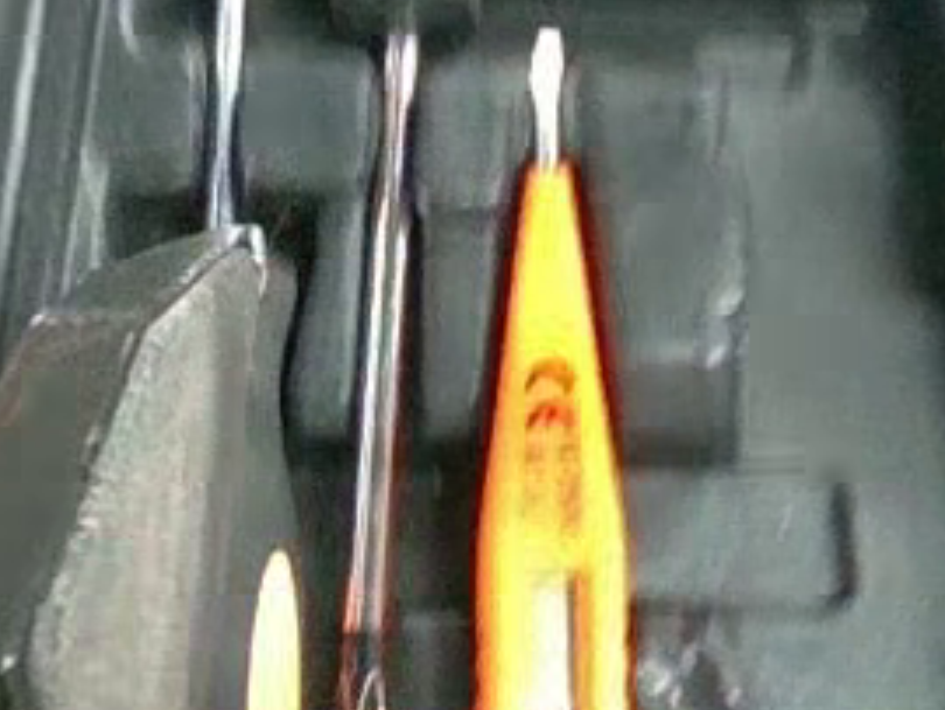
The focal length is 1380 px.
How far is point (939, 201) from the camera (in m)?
0.16
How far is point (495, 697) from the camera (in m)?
0.12
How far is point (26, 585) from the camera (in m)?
0.06
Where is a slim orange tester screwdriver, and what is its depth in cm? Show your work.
Position in the image: (551, 515)
Edges: (481, 519), (621, 519)
Span in the image = 621 - 481 = 140 px
True span ~ 1.3 cm
Distance from the camera = focal length * true span / span in the image = 1380 * 1.3 / 140 = 12.8 cm
